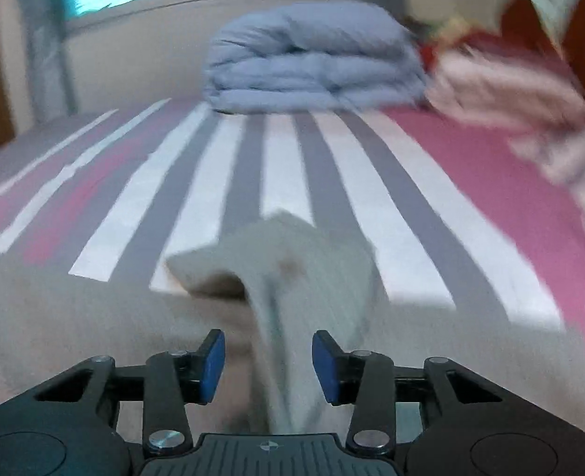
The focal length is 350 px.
Range to the surface at [176, 233]?
1) 218mm
2) 353mm
2
Range to the surface at [11, 132]?
1) 1339mm
2) 945mm
1
Range to the surface at [227, 127]?
1) 339mm
2) 1381mm
3) 168mm
4) 684mm
4
Range to the surface at [497, 202]?
1) 69mm
2) 416mm
3) 229mm
4) 126mm
2
Range to the surface at [47, 256]?
1) 1561mm
2) 710mm
3) 323mm
3
